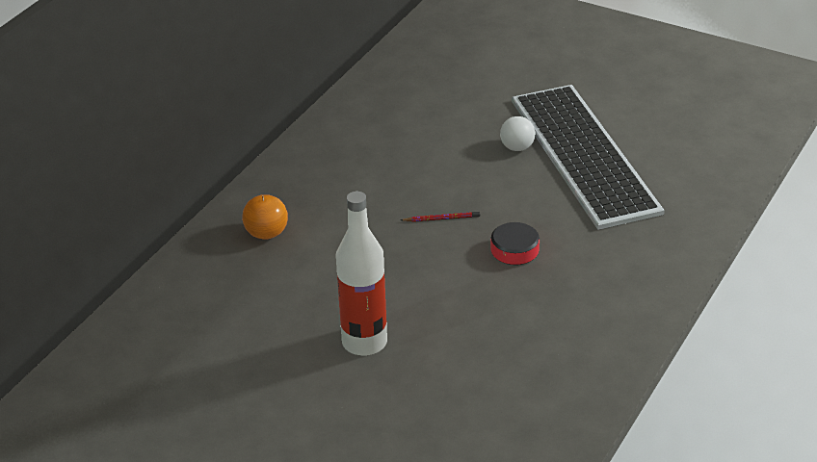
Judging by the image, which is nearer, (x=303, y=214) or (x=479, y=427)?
(x=479, y=427)

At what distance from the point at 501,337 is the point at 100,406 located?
2.173ft

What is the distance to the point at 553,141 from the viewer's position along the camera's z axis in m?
2.991

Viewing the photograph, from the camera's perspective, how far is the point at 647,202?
2.835 m

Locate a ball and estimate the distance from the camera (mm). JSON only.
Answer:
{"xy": [517, 133], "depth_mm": 2950}

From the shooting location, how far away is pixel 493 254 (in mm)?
2745

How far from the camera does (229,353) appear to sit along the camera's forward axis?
2.577 metres

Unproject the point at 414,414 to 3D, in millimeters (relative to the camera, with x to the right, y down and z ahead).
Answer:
(10, 289, 2459)

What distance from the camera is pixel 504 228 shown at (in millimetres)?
2759

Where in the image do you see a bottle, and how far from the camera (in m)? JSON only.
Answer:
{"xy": [361, 283], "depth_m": 2.467}

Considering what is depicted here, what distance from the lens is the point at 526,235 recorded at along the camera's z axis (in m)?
2.743

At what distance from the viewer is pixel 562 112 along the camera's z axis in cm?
306.5

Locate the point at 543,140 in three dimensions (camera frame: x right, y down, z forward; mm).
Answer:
(260, -175, 2999)

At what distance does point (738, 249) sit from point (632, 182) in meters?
0.237

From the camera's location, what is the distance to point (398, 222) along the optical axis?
283.5cm

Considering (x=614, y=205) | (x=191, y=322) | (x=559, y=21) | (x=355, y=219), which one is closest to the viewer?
(x=355, y=219)

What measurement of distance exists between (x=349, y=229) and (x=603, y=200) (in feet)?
1.994

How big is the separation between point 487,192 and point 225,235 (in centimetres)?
49.0

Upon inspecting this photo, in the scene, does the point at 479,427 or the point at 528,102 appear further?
the point at 528,102
